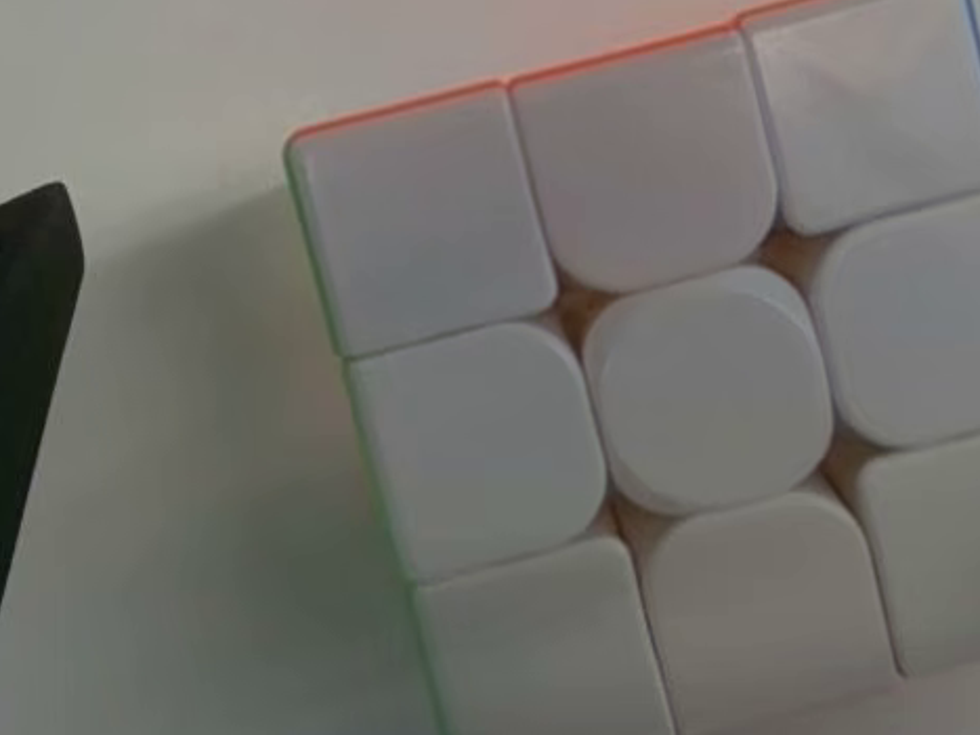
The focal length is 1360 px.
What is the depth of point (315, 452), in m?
0.165
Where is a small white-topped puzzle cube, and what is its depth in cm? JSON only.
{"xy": [666, 248], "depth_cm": 10.8}
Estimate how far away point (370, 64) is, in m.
0.163
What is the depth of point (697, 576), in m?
0.109
